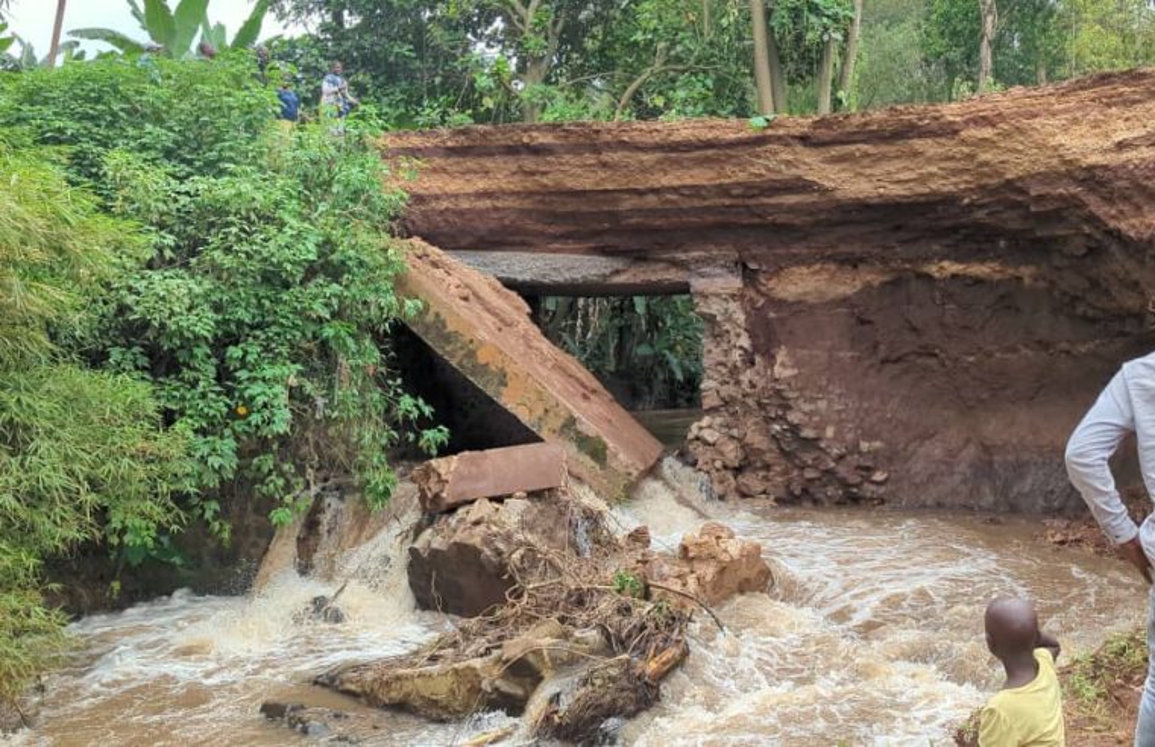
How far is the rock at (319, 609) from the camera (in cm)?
687.1
